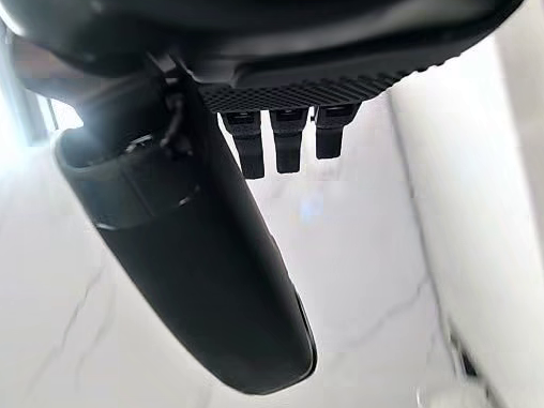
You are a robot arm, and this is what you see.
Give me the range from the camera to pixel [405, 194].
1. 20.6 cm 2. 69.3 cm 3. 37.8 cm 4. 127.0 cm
2
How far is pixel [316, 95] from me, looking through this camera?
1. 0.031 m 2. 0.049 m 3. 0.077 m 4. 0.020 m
3
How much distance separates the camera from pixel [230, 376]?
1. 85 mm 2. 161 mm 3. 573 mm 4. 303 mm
1
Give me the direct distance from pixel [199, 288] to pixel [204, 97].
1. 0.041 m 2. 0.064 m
1
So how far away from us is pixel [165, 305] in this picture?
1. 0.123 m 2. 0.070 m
2
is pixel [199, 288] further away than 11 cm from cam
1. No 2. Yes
1
